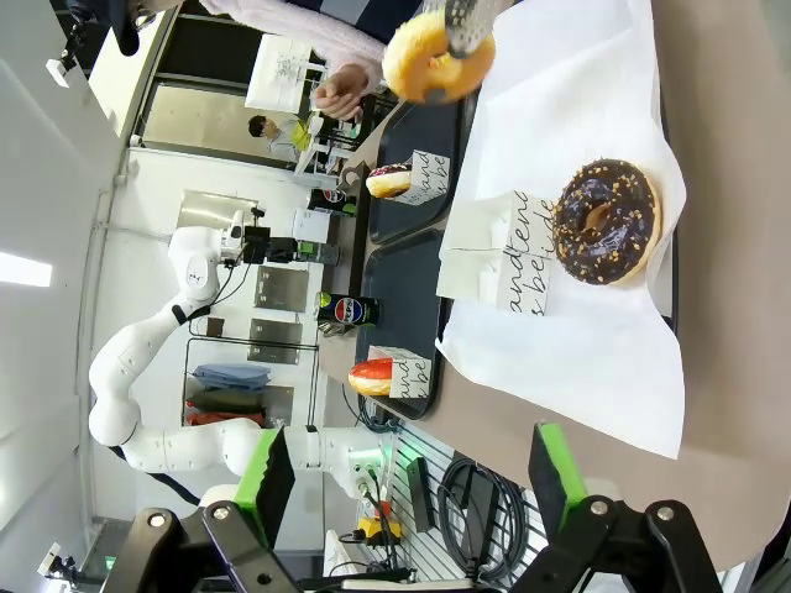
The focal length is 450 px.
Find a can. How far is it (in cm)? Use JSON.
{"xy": [344, 309], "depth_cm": 77.1}
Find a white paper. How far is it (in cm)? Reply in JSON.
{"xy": [429, 167], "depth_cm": 59.1}
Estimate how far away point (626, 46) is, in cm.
30.2
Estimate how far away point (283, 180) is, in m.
3.088
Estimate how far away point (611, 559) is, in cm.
8.4
